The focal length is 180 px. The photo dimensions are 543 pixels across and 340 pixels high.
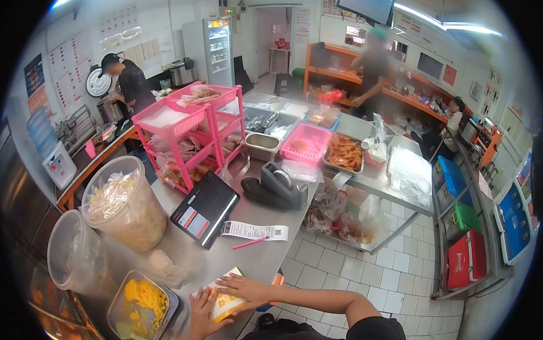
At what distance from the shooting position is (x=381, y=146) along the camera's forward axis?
0.80m

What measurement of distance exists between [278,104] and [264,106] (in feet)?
0.54

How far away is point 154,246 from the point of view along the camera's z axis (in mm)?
515

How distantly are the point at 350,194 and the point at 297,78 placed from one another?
2.21 metres

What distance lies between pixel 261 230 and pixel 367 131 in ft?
2.88

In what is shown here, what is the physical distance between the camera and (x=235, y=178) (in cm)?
77.0

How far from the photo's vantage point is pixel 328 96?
82.85 inches

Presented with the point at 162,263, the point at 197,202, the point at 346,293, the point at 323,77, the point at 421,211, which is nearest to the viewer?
the point at 346,293

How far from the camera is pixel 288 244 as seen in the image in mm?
568

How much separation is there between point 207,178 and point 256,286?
0.42 metres

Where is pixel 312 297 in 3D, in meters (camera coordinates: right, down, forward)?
(0.096, 0.299, 0.336)

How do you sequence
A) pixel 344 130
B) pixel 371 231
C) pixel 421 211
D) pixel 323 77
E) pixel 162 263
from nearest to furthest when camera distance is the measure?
pixel 162 263 → pixel 421 211 → pixel 344 130 → pixel 371 231 → pixel 323 77

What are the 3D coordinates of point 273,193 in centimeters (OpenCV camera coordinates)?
(0.6, 9.0, 67.2)

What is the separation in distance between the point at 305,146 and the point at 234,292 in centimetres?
75.0

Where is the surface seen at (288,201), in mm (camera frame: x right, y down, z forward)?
(63, 116, 661)

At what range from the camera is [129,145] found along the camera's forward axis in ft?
4.91

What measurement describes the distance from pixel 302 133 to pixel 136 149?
5.404ft

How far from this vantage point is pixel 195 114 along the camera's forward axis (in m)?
0.50

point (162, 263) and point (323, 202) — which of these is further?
point (323, 202)

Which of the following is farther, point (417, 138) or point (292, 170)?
point (417, 138)

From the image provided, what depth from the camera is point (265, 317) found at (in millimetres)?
891

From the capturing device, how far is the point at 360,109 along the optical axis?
6.126 feet

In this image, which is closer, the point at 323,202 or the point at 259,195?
the point at 259,195
